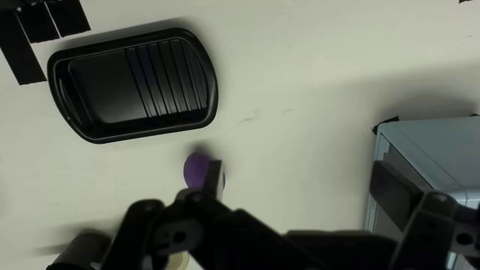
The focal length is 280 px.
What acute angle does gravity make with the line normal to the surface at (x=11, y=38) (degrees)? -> 1
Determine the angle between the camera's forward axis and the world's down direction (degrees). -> 26
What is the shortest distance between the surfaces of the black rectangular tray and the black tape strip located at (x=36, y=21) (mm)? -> 20
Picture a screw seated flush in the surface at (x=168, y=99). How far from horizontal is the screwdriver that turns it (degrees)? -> 89
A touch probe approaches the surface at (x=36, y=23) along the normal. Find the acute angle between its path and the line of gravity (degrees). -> 0
